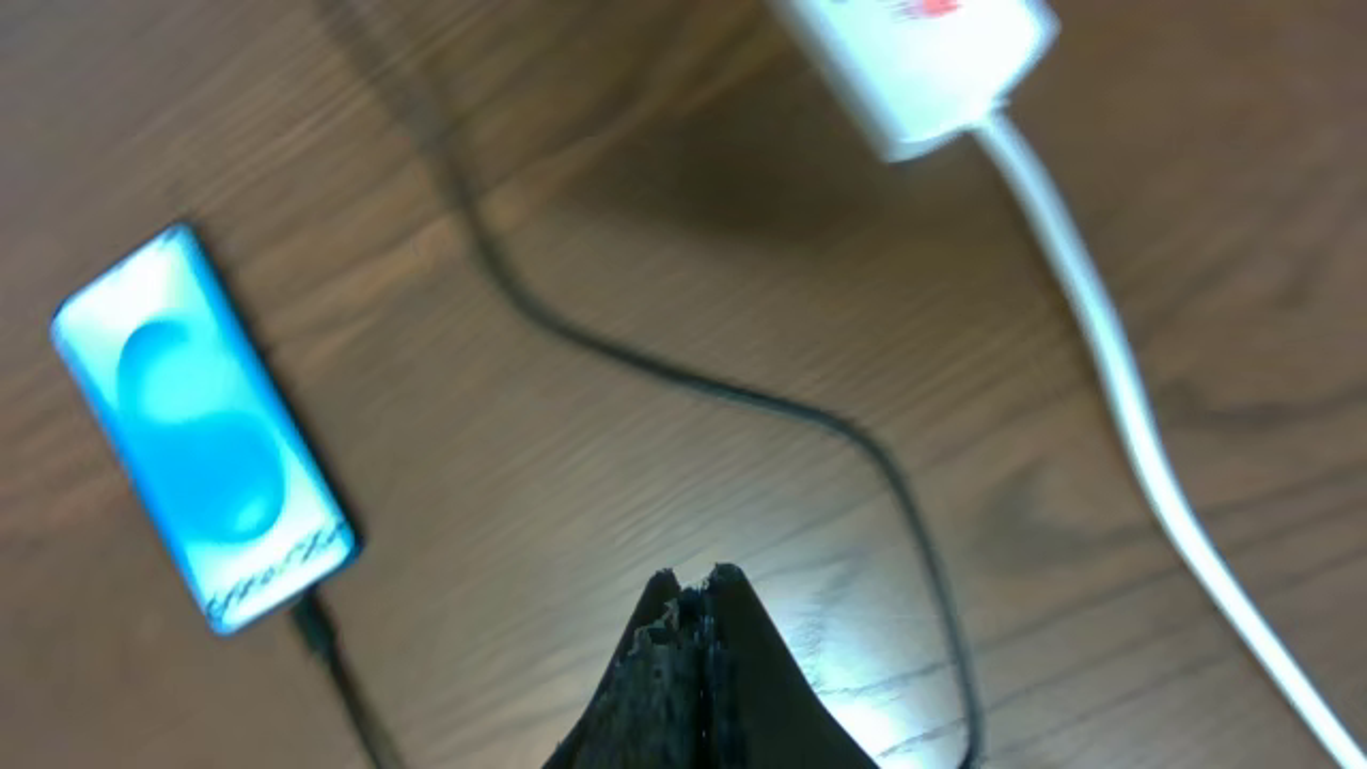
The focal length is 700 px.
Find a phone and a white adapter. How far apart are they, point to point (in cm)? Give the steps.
Phone: pixel (150, 338), depth ≈ 28.3 cm
White adapter: pixel (923, 60), depth ≈ 23.3 cm
Difference in the image plane ≈ 31.4 cm
Depth difference = 28.3 - 23.3 = 5.0 cm
Total distance = √(difference in the image plane² + depth difference²) = √(31.4² + 5.0²) = 31.8 cm
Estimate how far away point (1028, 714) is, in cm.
25.3
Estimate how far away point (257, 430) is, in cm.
27.9
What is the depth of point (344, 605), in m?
0.283
